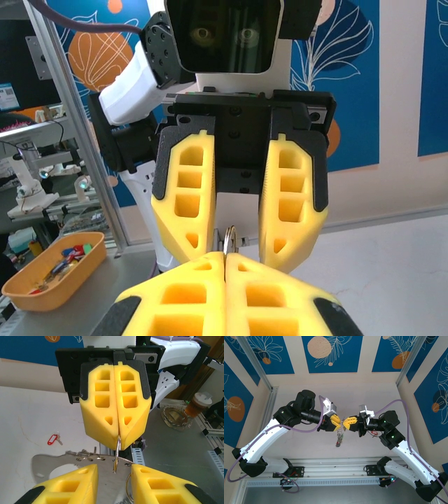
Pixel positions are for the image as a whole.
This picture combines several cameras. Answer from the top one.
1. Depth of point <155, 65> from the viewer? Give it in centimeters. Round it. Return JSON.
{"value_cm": 27}
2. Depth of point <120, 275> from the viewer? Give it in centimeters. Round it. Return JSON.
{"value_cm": 72}
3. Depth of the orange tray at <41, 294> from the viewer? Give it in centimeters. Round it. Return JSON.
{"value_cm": 62}
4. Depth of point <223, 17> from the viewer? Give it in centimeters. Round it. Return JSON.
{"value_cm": 11}
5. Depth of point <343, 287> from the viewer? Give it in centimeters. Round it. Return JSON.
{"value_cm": 56}
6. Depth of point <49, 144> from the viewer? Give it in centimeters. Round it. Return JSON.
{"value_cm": 86}
